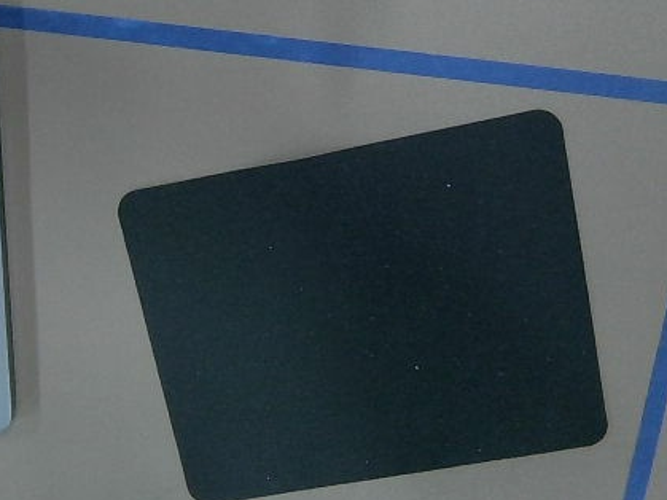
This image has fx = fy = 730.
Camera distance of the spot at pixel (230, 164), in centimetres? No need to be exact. 34 centimetres.
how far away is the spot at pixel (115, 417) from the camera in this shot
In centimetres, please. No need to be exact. 37 centimetres.
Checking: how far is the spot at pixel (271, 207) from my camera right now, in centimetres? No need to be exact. 34 centimetres.
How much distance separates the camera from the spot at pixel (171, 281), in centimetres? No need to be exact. 35 centimetres.
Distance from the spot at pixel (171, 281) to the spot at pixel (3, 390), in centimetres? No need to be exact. 10 centimetres.
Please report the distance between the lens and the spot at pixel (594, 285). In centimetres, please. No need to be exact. 35 centimetres.
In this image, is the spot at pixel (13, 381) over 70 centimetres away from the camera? No.
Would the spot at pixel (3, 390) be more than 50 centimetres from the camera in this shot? No.
